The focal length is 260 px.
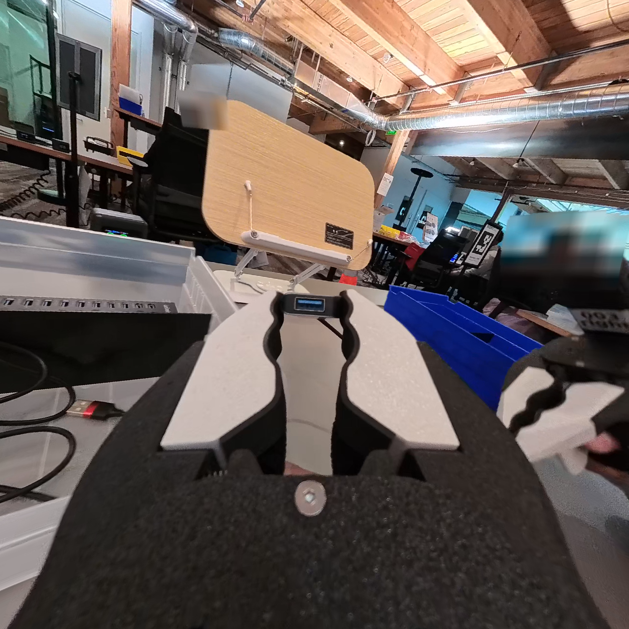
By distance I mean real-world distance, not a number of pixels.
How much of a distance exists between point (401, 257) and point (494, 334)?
9.053 ft

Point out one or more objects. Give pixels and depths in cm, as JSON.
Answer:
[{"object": "small hub", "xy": [311, 305], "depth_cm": 11.5}]

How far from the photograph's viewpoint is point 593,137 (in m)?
3.244

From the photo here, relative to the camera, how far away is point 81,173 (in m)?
2.144

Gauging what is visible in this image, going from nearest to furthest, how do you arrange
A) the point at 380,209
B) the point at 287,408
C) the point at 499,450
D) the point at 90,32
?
the point at 499,450 < the point at 287,408 < the point at 380,209 < the point at 90,32

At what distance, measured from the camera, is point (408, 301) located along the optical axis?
511 mm

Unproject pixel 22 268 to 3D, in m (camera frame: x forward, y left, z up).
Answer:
(0.277, 0.306, 0.048)

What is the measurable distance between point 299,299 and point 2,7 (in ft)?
22.430

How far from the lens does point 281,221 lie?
1.521 ft

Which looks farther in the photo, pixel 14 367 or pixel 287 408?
pixel 287 408

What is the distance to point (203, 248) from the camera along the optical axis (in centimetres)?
225.8

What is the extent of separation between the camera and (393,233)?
3.342 meters

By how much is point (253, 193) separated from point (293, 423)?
14.37 inches

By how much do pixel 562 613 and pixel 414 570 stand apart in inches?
0.80

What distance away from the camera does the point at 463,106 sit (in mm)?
4054

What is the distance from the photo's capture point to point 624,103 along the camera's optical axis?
2.650 meters

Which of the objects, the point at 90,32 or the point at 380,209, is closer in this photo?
the point at 380,209

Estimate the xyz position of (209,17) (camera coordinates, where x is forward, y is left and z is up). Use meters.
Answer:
(4.180, 1.658, 4.710)
